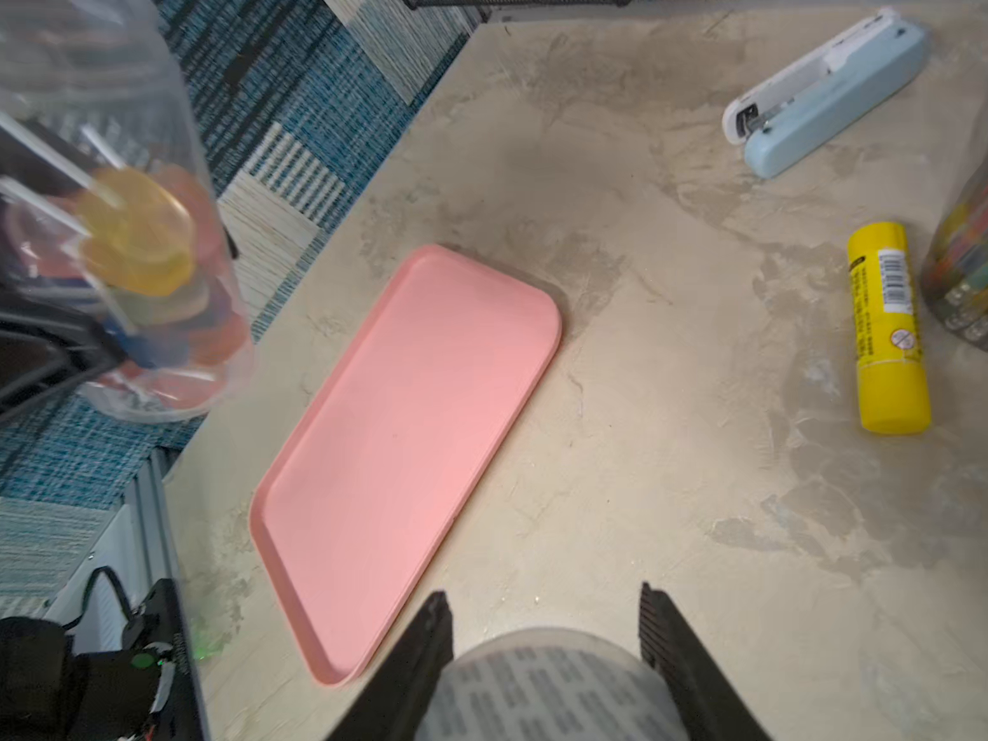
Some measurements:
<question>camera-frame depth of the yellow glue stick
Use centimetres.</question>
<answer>~19.1 cm.</answer>
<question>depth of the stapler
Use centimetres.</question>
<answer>~26.0 cm.</answer>
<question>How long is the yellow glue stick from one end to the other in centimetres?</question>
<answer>~9.9 cm.</answer>
